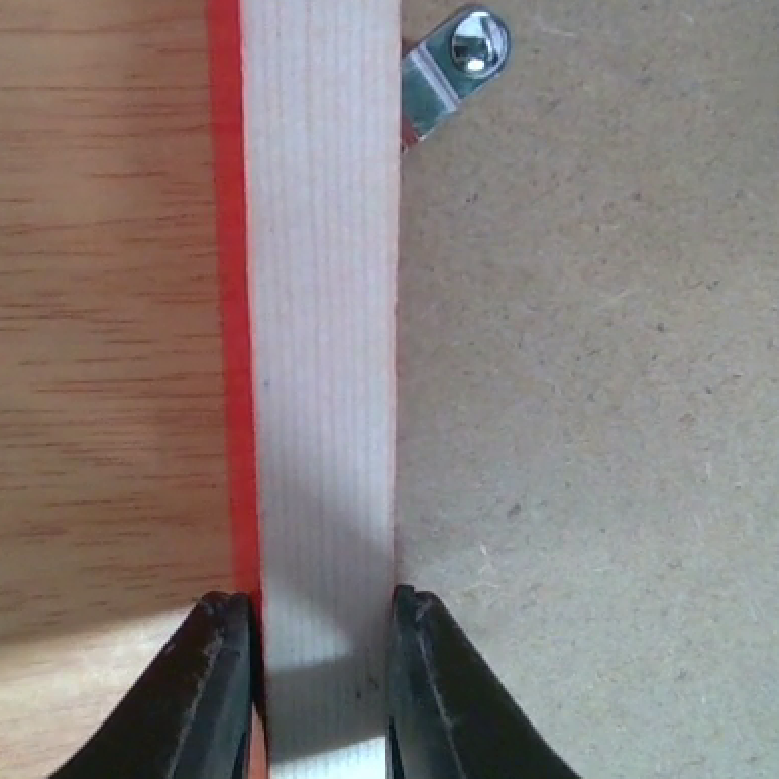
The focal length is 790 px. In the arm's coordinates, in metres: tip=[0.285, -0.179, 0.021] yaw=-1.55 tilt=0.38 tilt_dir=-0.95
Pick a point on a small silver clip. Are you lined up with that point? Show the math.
Small silver clip: at (463, 53)
Where the gripper would land: (319, 635)
Offset right in the picture ≈ 0.019 m
Offset up in the picture ≈ 0.068 m
Picture right, in the arm's axes = (cos(yaw), sin(yaw)) = (cos(-1.55), sin(-1.55)) = (0.021, -1.000)
Picture up, in the arm's axes = (-sin(yaw), cos(yaw)) = (1.000, 0.021)
Move = offset right × picture right + offset up × picture up = 0.019 × (0.021, -1.000) + 0.068 × (1.000, 0.021) = (0.068, -0.018) m
New position = tip + move = (0.285, -0.179) + (0.068, -0.018) = (0.353, -0.197) m
Distance to move = √(0.068² + (-0.018)²) = 0.070 m
Lined up (within 0.02 m)? 0.070 ≥ 0.02, so no
